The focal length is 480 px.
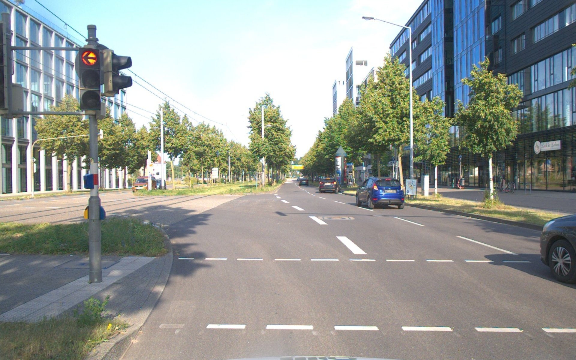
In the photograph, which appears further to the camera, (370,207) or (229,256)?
(370,207)

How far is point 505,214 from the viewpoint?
17.1 metres

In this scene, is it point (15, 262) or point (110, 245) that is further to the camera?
point (110, 245)

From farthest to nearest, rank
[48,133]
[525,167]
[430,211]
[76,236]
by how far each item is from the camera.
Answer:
[48,133], [525,167], [430,211], [76,236]

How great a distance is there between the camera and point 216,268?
8013mm

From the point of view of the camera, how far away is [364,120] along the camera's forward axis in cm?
3929

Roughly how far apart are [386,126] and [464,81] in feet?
52.6

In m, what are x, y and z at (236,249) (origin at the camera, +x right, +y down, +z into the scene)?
(-1.16, 1.44, 10.08)

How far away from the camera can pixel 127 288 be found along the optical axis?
6482 millimetres

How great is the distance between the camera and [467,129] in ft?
69.2

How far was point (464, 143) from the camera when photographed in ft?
70.5

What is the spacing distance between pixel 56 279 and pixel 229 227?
285 inches

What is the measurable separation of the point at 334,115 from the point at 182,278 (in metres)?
72.4

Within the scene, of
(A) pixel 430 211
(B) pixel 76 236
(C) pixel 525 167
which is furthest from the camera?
(C) pixel 525 167

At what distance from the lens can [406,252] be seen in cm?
977

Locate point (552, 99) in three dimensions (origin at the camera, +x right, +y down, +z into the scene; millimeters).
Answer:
(22488, -6412, 41904)

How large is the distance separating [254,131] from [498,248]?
48.3 meters

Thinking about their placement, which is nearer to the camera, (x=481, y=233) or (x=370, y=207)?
(x=481, y=233)

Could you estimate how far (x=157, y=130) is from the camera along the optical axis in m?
56.0

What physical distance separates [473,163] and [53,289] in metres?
57.5

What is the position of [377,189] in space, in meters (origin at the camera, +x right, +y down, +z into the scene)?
(3.87, 0.53, 22.03)

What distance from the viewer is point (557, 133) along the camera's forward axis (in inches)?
1554

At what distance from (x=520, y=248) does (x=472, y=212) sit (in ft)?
27.4
